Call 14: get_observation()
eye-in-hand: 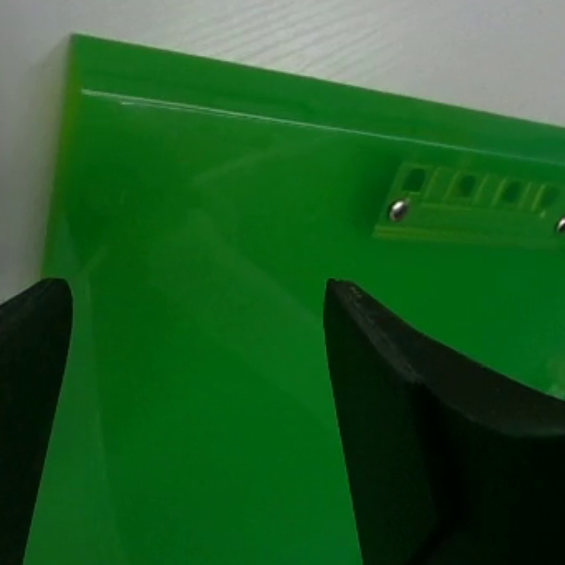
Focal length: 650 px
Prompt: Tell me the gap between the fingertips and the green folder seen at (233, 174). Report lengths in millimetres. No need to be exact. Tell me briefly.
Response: 43 mm, roughly.

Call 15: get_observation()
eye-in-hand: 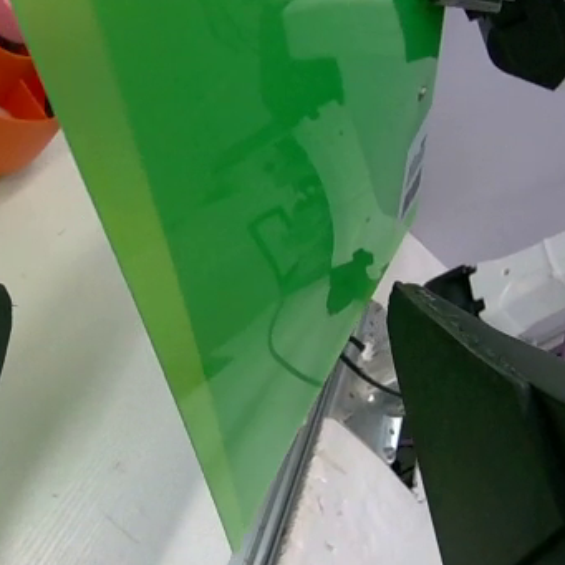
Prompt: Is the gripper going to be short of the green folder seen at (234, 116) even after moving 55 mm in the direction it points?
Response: no

